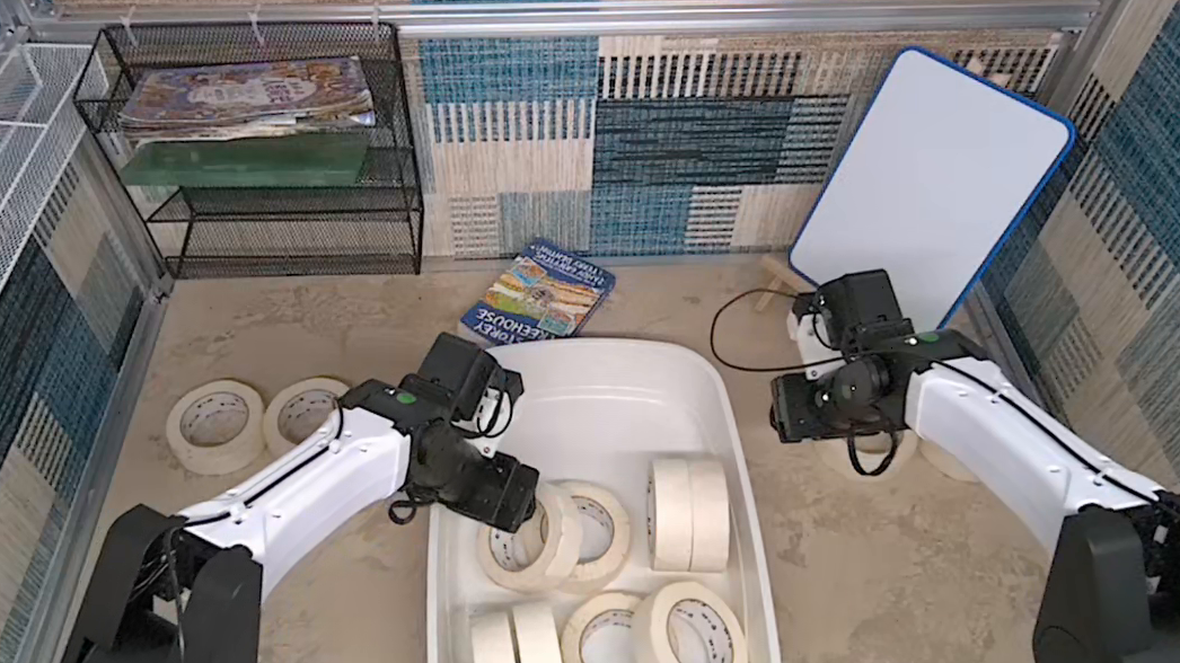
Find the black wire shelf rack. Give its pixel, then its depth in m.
(325, 183), 0.955 m
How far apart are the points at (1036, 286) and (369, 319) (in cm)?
89.8
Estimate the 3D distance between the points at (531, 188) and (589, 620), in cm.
59.4
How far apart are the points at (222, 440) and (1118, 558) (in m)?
0.906
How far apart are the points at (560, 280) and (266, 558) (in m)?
0.743
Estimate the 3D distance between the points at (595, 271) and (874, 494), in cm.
46.3
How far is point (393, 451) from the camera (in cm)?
62.3
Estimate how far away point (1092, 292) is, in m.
1.025
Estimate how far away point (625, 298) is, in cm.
120.1
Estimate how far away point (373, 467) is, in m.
0.603
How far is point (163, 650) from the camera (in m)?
0.485
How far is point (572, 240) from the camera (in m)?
1.258
